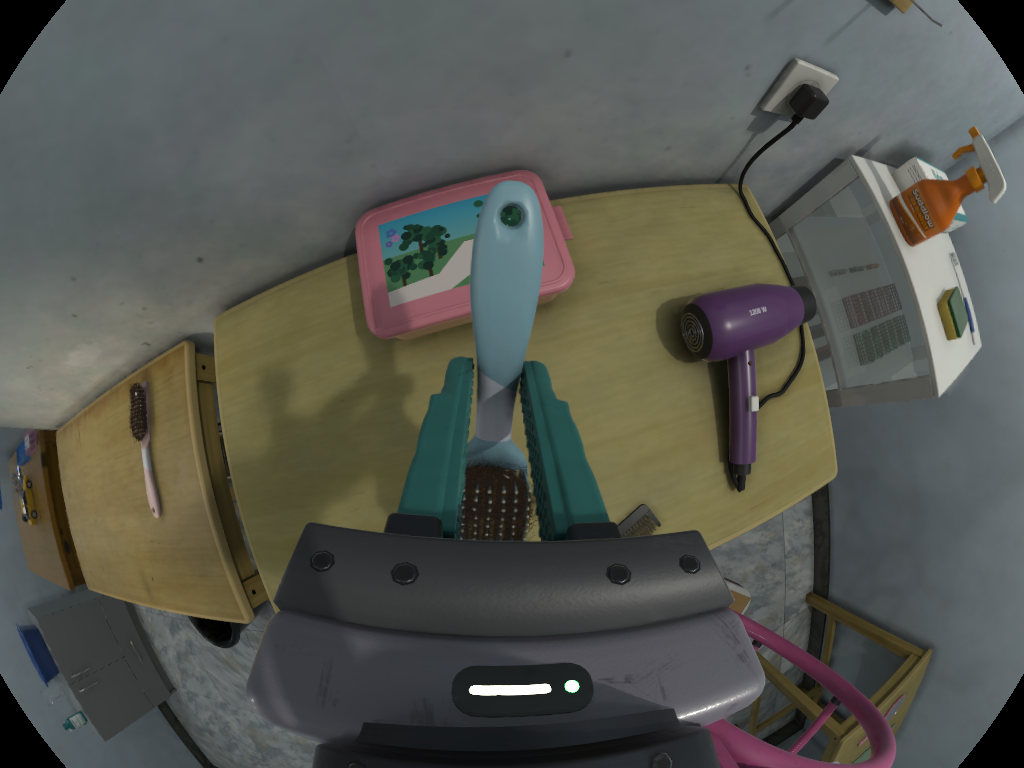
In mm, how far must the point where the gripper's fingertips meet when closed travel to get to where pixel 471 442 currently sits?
37

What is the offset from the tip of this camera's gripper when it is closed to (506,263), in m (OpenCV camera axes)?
(0.005, -0.042, -0.037)

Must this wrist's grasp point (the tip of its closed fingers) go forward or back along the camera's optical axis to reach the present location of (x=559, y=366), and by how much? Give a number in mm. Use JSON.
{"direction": "forward", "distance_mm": 189}

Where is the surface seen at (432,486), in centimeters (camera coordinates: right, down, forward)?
(-2.0, 2.6, 8.5)

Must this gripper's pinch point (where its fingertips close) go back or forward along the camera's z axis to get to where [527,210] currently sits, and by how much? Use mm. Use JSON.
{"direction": "back", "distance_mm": 44}

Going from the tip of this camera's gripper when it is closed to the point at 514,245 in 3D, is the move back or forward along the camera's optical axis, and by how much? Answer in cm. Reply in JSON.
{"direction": "back", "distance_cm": 4.0}

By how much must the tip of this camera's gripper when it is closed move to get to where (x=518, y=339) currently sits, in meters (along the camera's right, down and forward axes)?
(0.010, -0.014, -0.021)

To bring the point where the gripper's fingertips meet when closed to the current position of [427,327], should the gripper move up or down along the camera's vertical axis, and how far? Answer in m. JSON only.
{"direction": "up", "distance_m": 0.047}

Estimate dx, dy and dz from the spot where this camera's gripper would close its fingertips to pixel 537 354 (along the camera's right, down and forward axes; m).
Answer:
(0.033, -0.026, 0.191)

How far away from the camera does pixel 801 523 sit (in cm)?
106.0

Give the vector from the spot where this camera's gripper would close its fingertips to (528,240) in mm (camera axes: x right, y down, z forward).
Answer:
(13, -51, -40)

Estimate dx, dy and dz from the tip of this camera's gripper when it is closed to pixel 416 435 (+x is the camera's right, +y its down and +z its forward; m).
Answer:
(-0.090, 0.057, 0.183)

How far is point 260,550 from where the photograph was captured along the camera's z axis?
335 millimetres

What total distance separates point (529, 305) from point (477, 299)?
0.069 feet

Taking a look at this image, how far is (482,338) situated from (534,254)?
4.1cm

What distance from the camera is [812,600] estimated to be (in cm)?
96.6

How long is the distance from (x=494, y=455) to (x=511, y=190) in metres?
0.12

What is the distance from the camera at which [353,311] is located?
1.199 feet

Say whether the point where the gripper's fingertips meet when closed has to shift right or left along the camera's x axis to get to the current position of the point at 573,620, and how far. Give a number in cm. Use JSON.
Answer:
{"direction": "right", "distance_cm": 1.7}

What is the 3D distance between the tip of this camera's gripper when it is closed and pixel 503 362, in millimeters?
18
